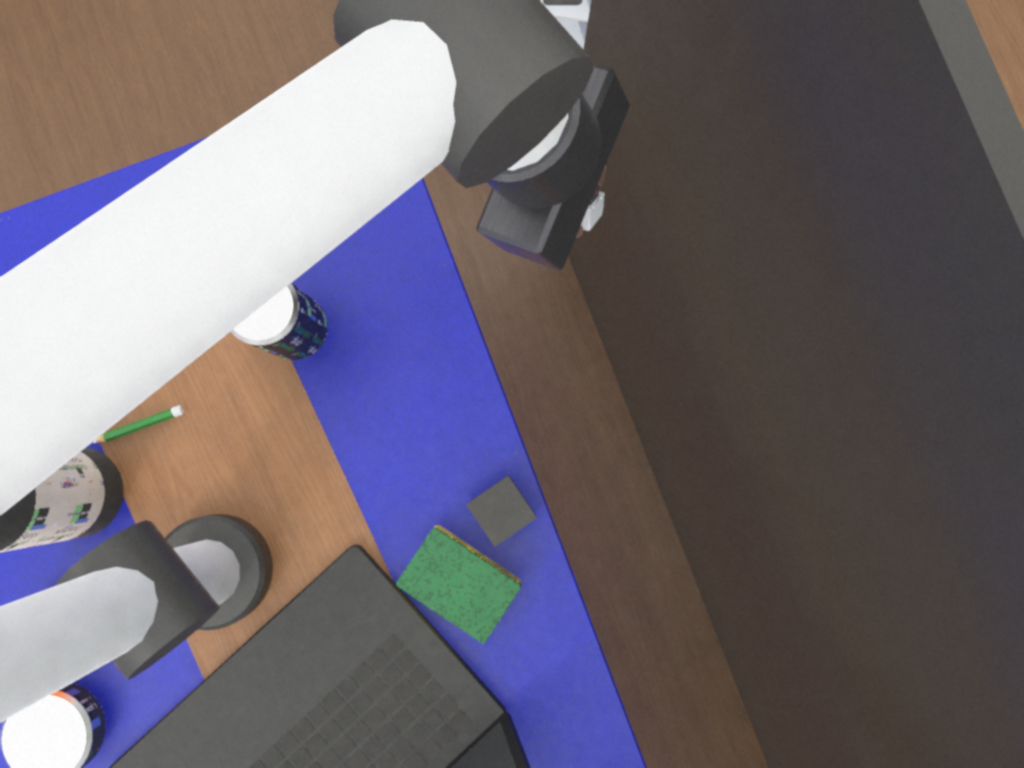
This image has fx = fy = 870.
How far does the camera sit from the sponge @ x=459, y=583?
80.4 cm
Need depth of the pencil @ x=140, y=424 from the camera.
84.6 cm
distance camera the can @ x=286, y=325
73.9 cm
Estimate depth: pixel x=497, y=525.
79.9 cm
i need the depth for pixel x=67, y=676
53.3 cm
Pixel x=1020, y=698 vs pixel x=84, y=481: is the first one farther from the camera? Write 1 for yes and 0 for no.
0
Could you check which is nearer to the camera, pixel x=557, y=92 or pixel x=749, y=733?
pixel x=557, y=92
